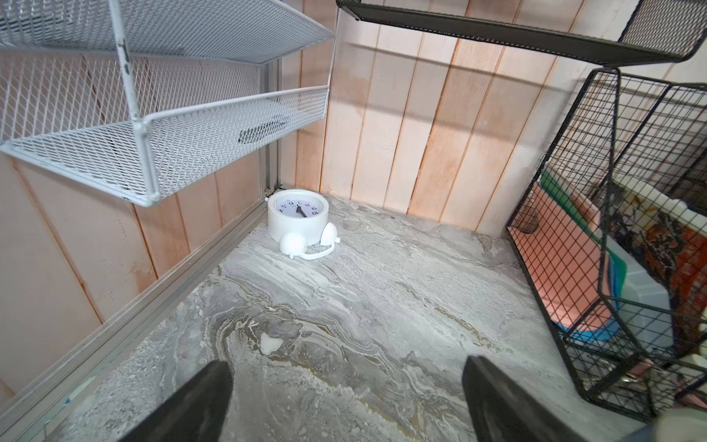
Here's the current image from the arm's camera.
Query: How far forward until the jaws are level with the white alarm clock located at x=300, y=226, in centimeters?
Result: around 22.8 centimeters
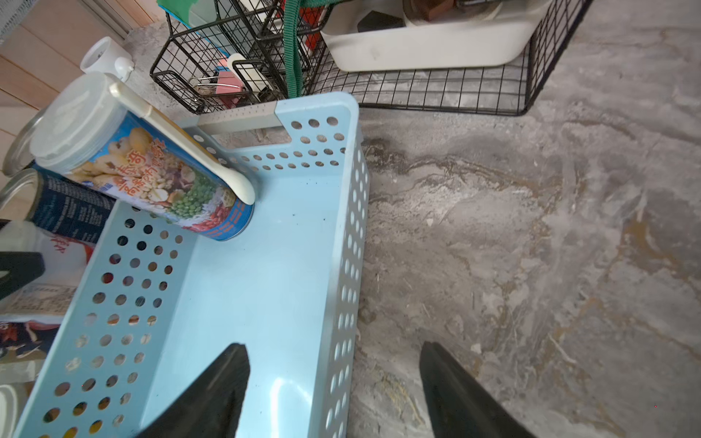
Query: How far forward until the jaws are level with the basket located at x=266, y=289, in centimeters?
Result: around 11.5 centimeters
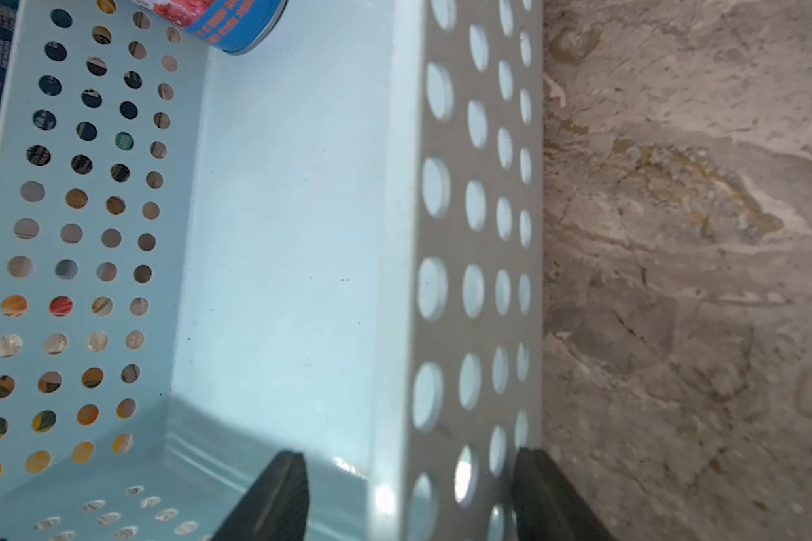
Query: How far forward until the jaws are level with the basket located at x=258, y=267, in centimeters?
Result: around 10.9 centimeters
